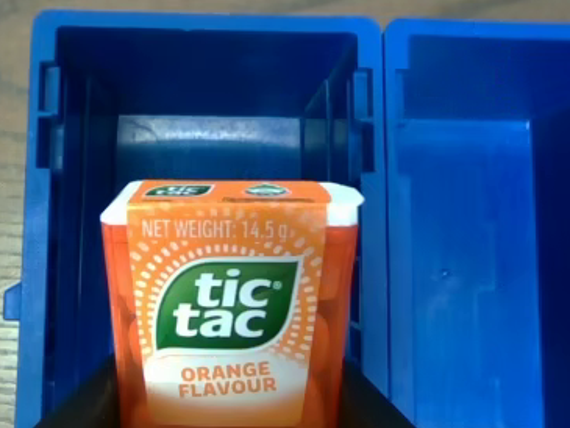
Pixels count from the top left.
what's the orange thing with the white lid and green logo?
It's a pack of orange flavour Tic Tacs.

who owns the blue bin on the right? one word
Unknown

Please tell me the depth of the held orange mint box at 233,316 as seen from the camera. Report lengths in inches. Tell me briefly.
About 2.8 inches from the camera.

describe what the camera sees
A pack of orange Tic Tacs is in front of a blue plastic bin, with another blue bin beside it on a wood-grain surface.

